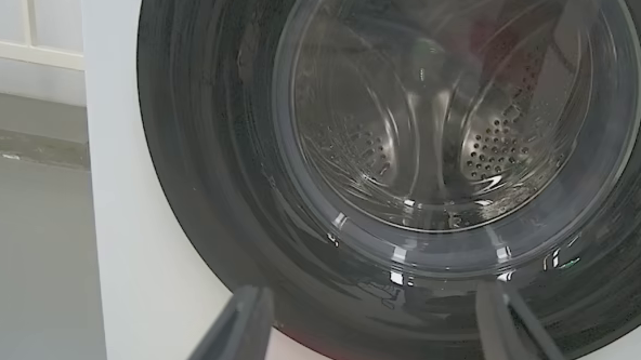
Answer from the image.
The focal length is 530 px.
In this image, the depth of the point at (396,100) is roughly 45cm.
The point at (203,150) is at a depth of 43cm.
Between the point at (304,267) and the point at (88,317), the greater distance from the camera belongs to the point at (88,317).
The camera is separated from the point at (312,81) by 43cm.
